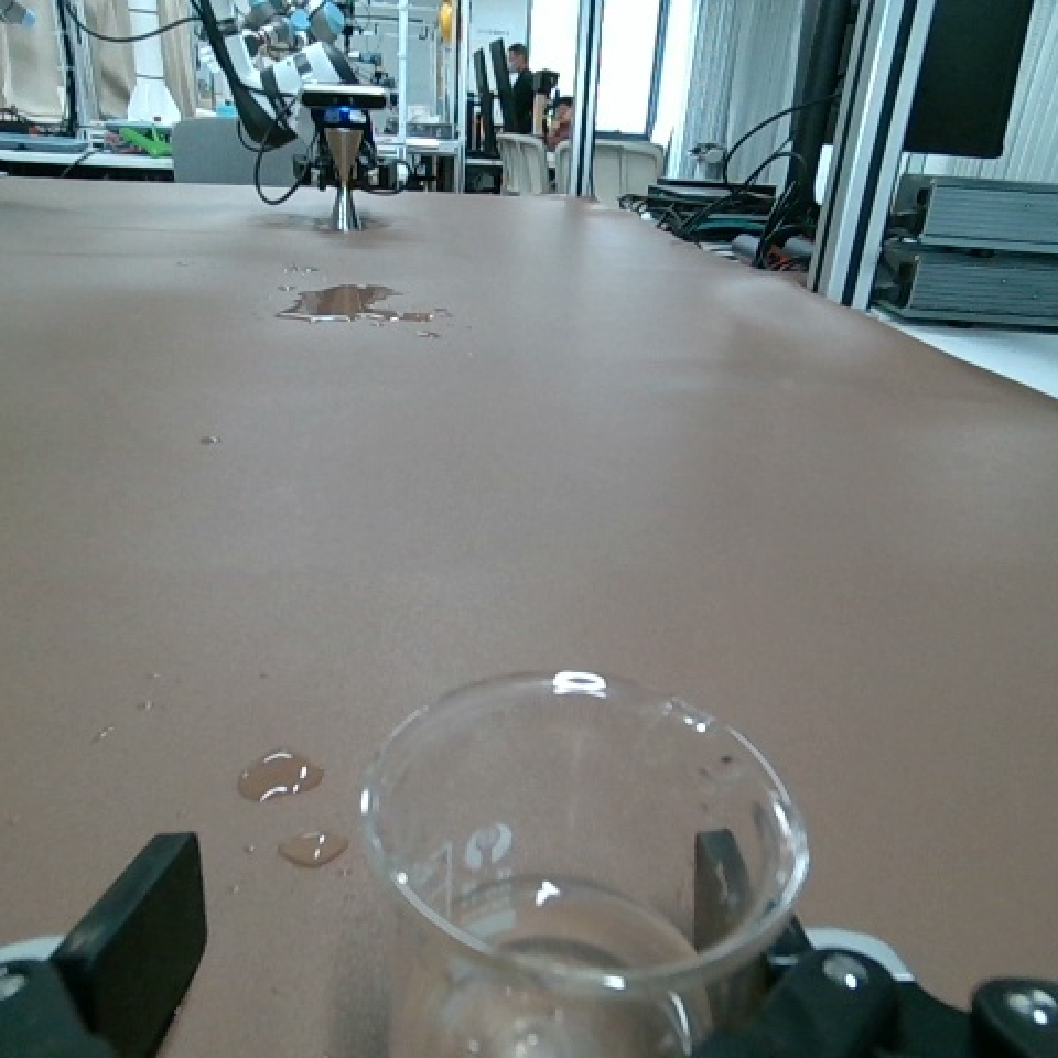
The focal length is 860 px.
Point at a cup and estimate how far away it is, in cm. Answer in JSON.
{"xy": [587, 849], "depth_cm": 17.5}
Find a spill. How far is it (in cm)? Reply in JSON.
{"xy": [283, 772], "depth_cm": 18.8}
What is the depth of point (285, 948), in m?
0.15
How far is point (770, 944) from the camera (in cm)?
11.4
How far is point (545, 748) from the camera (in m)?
0.19
